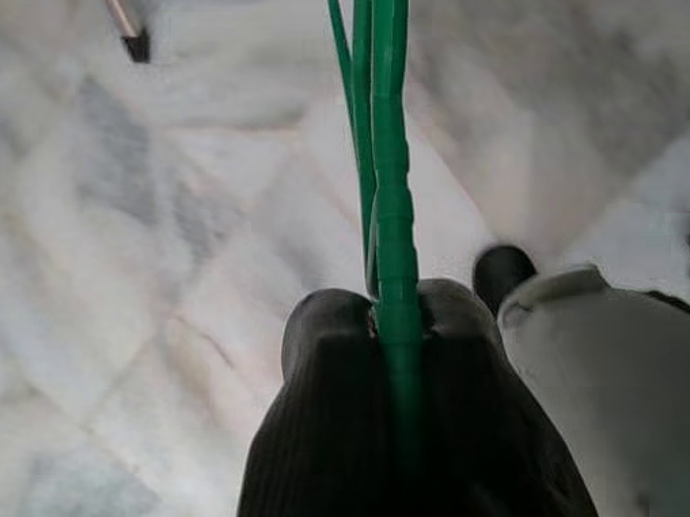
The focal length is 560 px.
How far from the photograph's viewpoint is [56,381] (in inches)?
28.56

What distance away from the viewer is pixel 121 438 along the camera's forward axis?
0.71 m

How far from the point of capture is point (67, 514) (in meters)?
0.74

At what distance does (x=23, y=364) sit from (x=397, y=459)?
80.9 cm

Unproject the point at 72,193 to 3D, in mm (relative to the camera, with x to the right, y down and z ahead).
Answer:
(-342, -82, 700)

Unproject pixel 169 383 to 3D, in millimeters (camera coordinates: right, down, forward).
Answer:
(-221, 158, 692)

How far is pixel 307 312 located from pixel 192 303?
24.53 inches

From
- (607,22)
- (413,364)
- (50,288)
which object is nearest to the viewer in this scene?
(413,364)

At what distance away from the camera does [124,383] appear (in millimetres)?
704

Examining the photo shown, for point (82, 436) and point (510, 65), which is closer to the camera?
point (510, 65)

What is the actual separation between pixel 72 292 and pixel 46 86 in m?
0.26

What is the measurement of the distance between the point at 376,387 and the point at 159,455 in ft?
2.36

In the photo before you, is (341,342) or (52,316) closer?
(341,342)

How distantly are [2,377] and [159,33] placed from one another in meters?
0.50

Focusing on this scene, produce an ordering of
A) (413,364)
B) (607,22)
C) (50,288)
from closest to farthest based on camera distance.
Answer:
1. (413,364)
2. (607,22)
3. (50,288)

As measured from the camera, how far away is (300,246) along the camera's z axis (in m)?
0.65

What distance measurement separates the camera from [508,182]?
598 millimetres

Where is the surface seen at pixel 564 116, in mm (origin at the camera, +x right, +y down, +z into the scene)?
(231, -150, 585)

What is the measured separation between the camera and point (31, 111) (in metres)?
0.71

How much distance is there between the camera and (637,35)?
0.57 metres

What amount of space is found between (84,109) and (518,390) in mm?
736

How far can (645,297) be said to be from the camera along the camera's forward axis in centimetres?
23.3

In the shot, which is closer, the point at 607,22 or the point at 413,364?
the point at 413,364
